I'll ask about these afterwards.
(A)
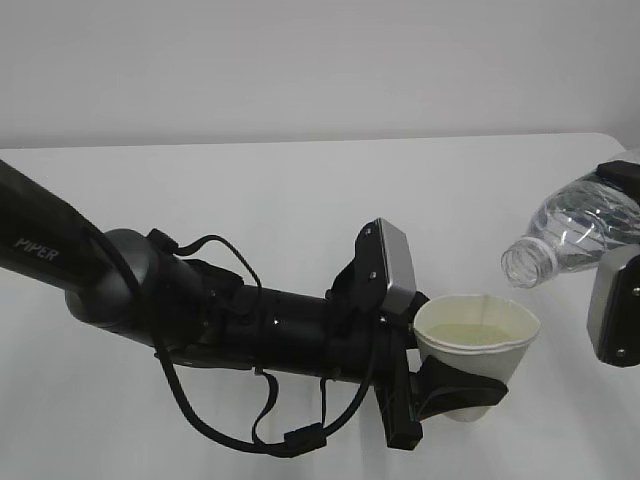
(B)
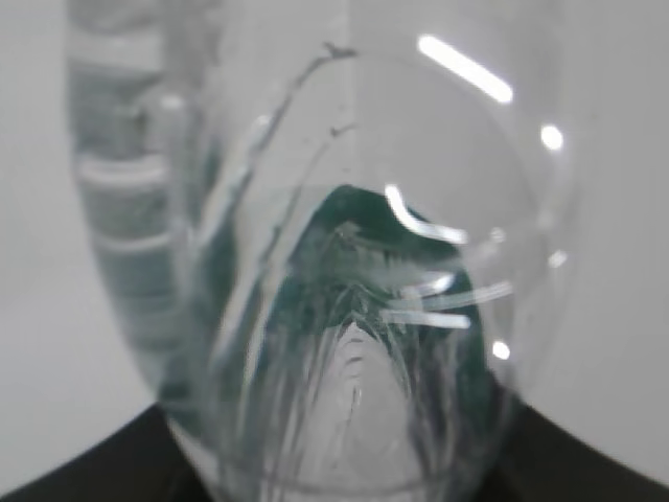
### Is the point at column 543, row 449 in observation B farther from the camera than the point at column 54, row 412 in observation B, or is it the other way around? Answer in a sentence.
Comparing how far the point at column 543, row 449 in observation B and the point at column 54, row 412 in observation B are from the camera, the farther is the point at column 54, row 412 in observation B.

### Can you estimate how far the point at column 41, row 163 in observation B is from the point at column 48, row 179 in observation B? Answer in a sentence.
In the real scene, the point at column 48, row 179 in observation B and the point at column 41, row 163 in observation B are separated by 1.0 centimeters, point to point.

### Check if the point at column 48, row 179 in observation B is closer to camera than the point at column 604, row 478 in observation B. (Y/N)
N

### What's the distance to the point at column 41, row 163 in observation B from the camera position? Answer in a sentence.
The camera sees the point at column 41, row 163 in observation B at a depth of 27.1 centimeters.

